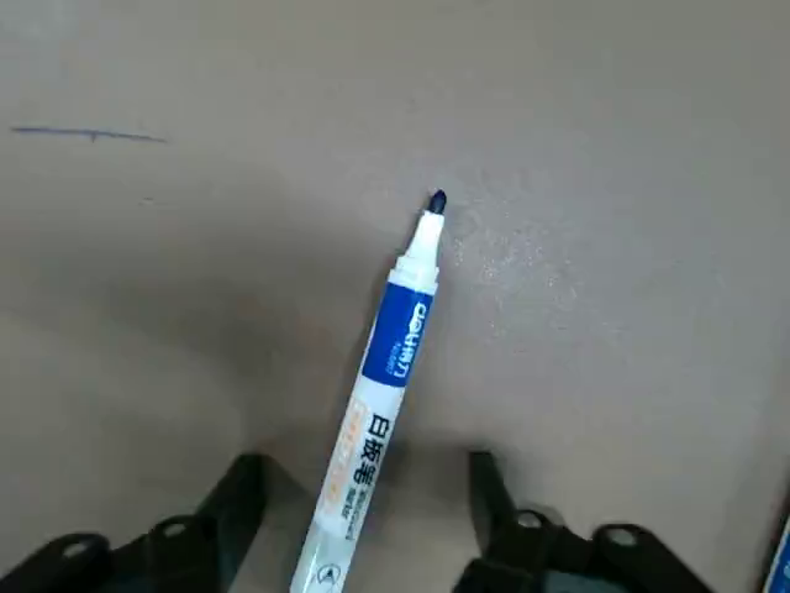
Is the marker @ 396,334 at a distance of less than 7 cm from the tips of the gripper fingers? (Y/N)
Y
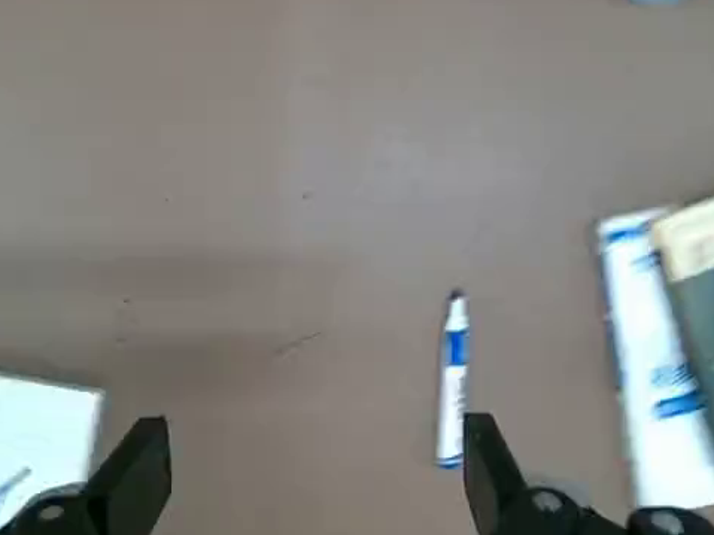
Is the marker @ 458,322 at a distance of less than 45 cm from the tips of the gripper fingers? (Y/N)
Y
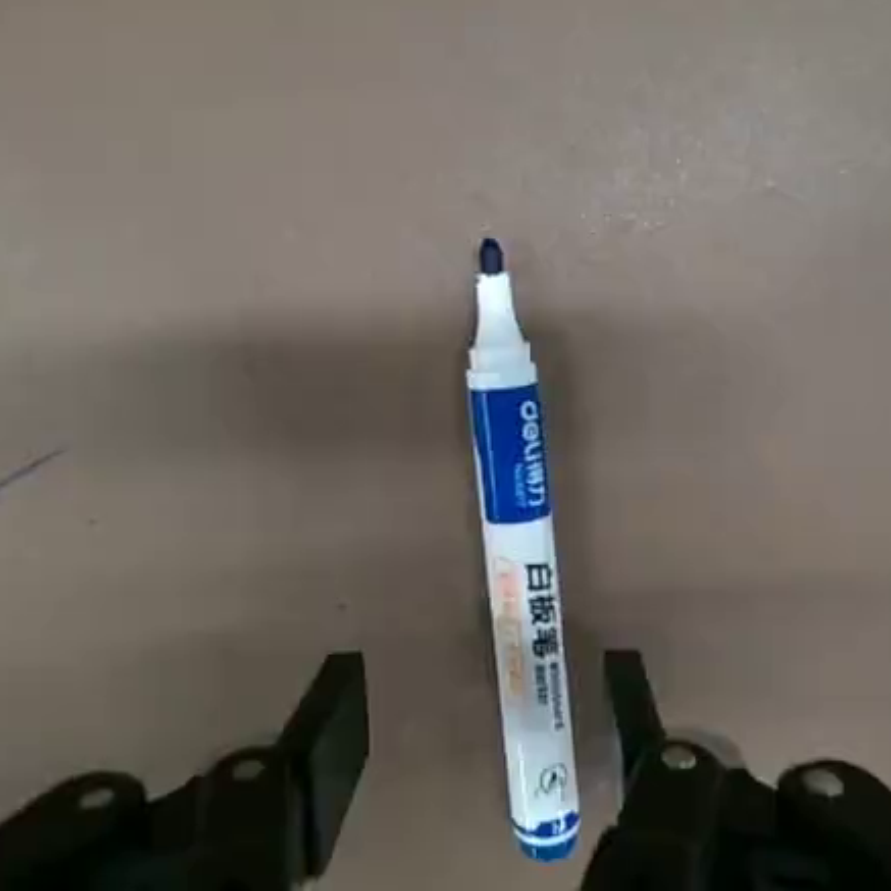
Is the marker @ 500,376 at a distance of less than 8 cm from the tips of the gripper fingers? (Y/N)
Y
